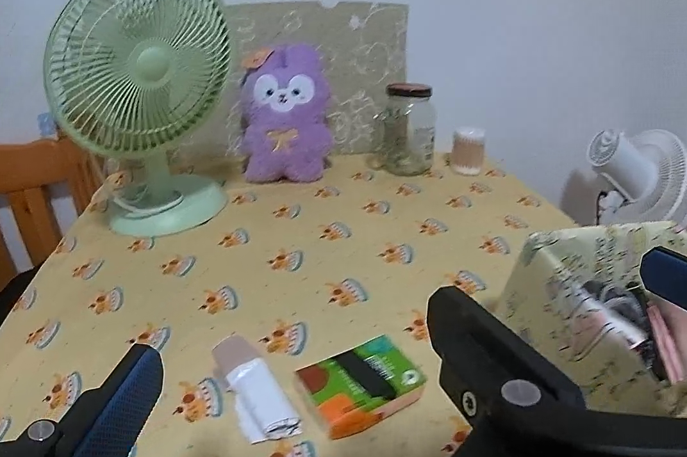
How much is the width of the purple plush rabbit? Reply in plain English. The purple plush rabbit: about 12.3 cm.
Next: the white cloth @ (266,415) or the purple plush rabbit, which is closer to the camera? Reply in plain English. Closer: the white cloth
